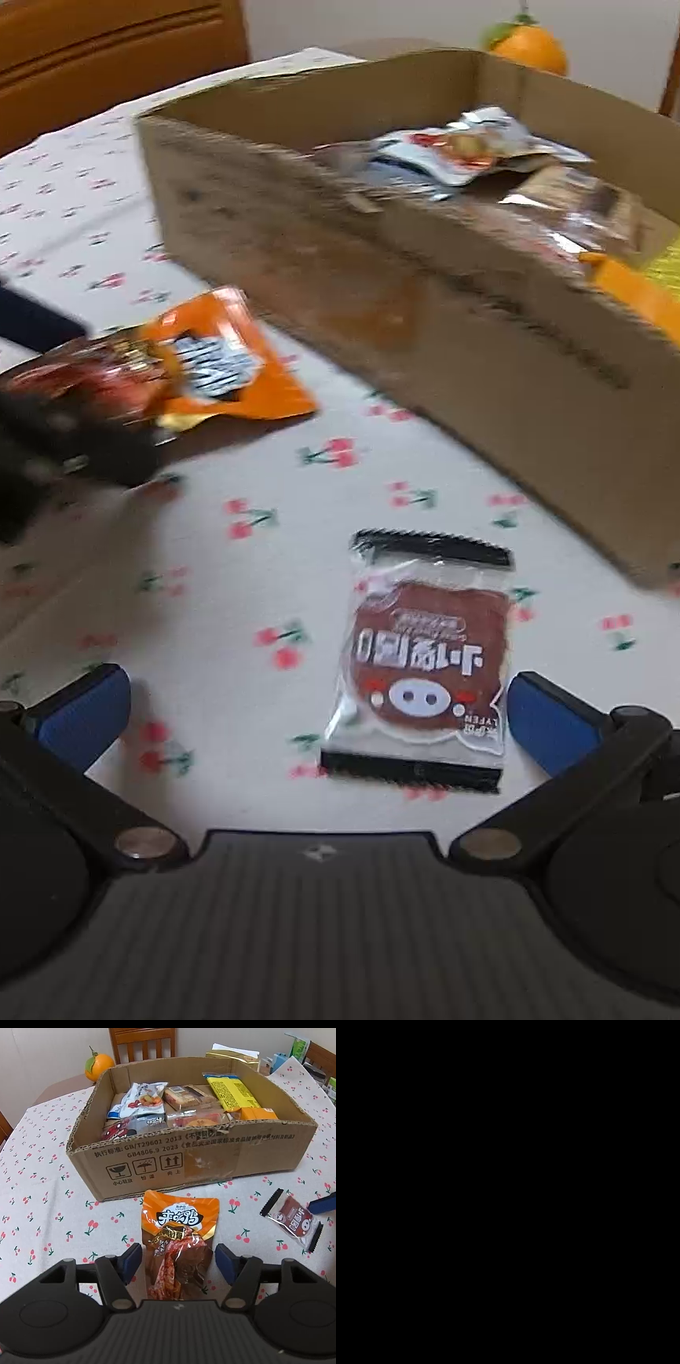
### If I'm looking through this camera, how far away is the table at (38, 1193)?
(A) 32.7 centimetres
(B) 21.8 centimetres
B

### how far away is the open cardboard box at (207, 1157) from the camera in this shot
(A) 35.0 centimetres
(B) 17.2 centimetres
B

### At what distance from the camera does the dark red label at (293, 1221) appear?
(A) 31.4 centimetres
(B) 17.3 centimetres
B

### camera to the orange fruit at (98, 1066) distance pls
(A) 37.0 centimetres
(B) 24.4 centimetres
A

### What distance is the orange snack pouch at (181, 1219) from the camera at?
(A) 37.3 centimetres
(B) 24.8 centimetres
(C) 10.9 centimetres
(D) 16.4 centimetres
D

